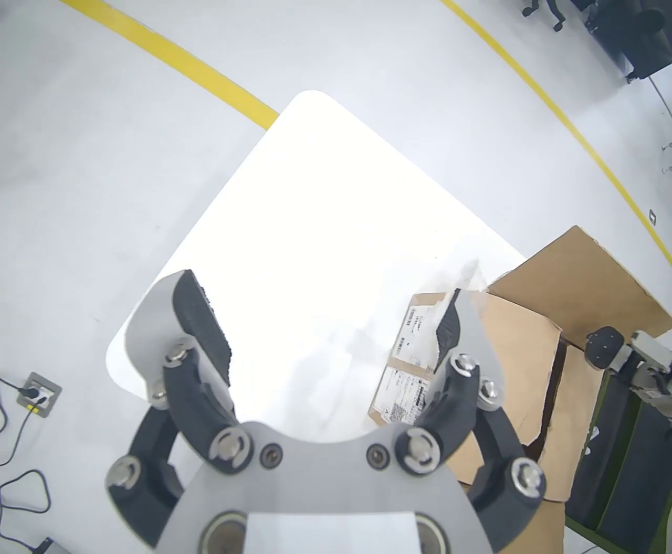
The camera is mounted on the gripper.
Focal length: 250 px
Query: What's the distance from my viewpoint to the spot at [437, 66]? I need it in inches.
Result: 53.0
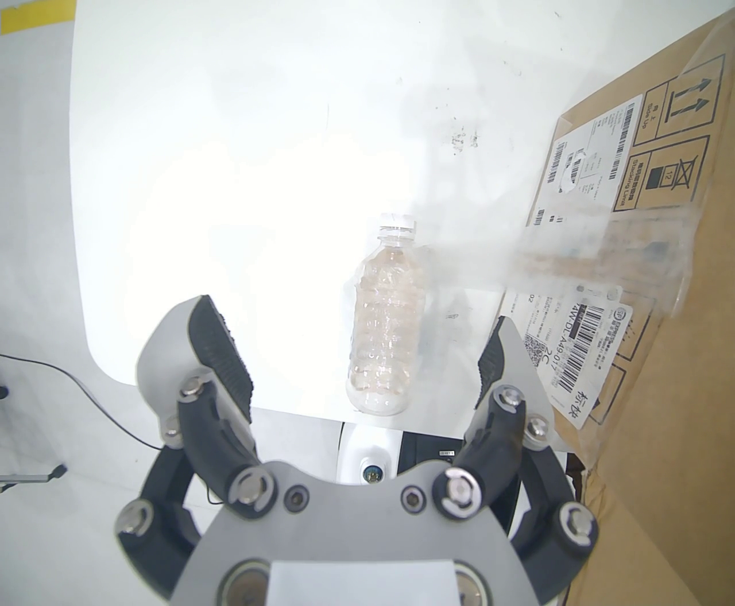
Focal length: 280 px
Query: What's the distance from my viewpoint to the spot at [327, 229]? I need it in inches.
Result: 10.7
